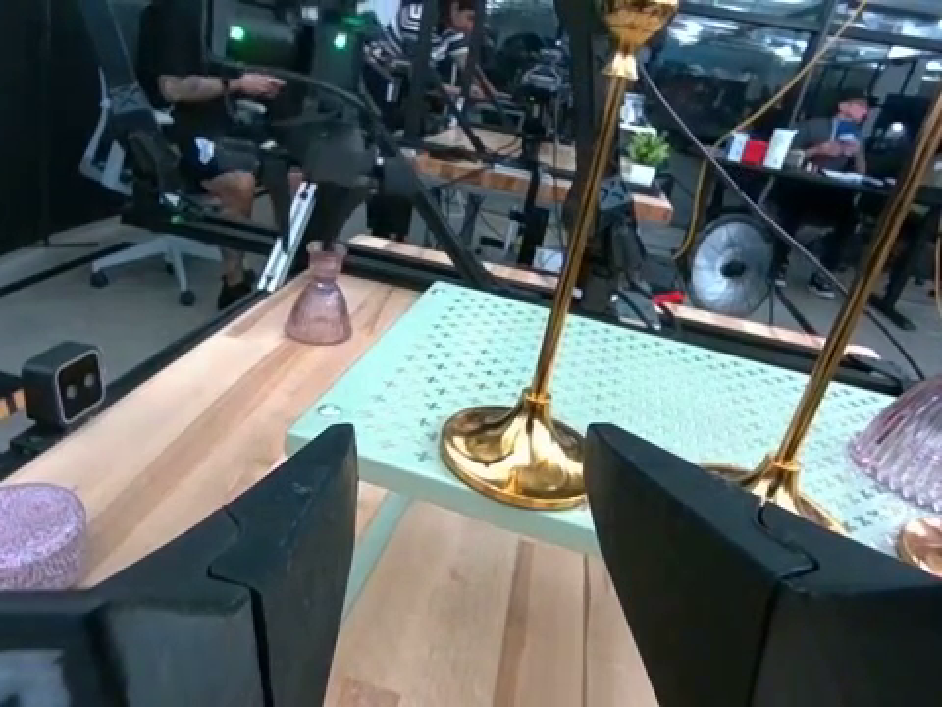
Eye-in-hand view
Robot, how far forward along the gripper's axis is the round lavender cup from your fingertips, in cm?

about 16.2 cm

Where along the depth axis is the gold stem seen at x=835, y=340, counting from the camera, in cm?

about 21.7 cm

In which lateral direction, left or right, does the round lavender cup sit relative to the gripper?

left

